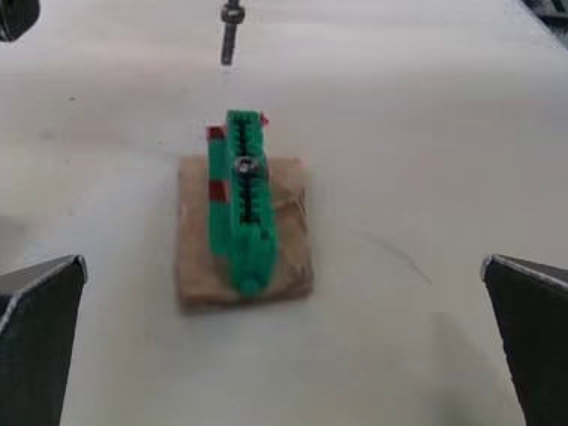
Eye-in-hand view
Operator: From where the camera stands, is the surface at (26,351) or the small green screw holder at (249,188) closer?
Robot: surface at (26,351)
Operator: From where the camera stands, is the surface at (165,410) or the surface at (227,126) closer?
Robot: surface at (165,410)
Operator: From where the camera stands, is the surface at (182,305) or the surface at (167,195) closer?
Robot: surface at (182,305)
Operator: From where the camera stands, is the surface at (465,413) or the surface at (306,266) closer?
Robot: surface at (465,413)
